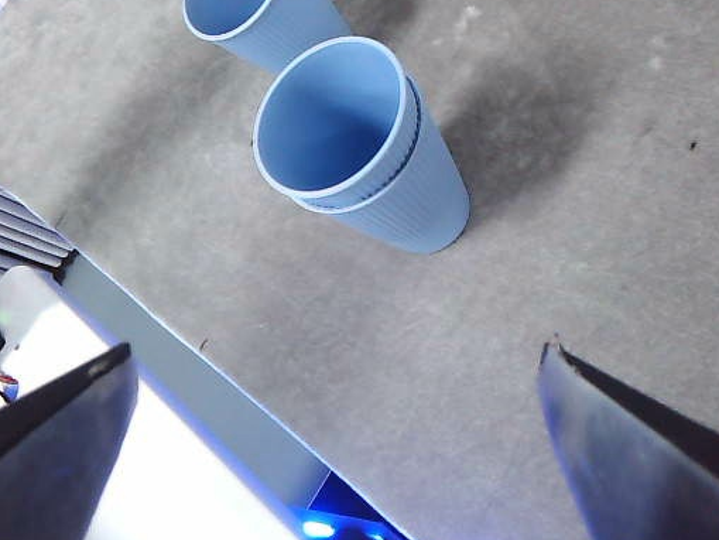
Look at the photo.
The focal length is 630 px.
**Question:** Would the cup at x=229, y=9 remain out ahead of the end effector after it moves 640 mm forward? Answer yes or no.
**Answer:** No.

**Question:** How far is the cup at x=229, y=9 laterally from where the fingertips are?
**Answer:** 2.9 in left, more or less.

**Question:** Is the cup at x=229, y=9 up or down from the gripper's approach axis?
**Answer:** Move the gripper up.

